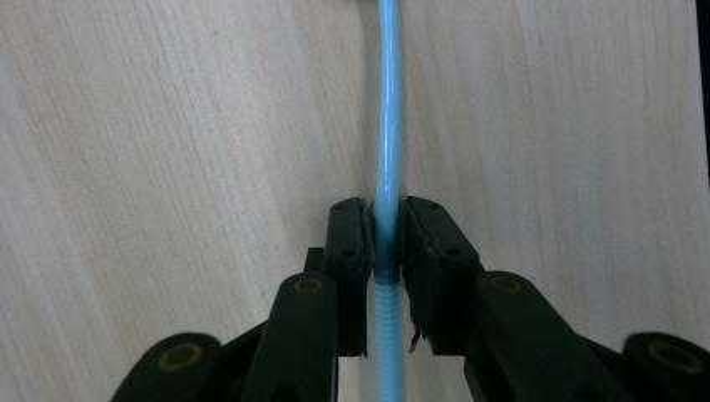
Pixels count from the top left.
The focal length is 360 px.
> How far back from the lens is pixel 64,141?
Roughly 10.5 cm
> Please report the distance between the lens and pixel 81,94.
Roughly 10.3 cm
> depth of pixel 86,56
Roughly 10.1 cm
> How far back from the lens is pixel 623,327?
Roughly 12.0 cm
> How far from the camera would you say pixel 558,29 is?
Roughly 10.3 cm
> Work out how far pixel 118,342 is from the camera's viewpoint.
Roughly 11.6 cm
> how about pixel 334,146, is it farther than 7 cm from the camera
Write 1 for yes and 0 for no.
1
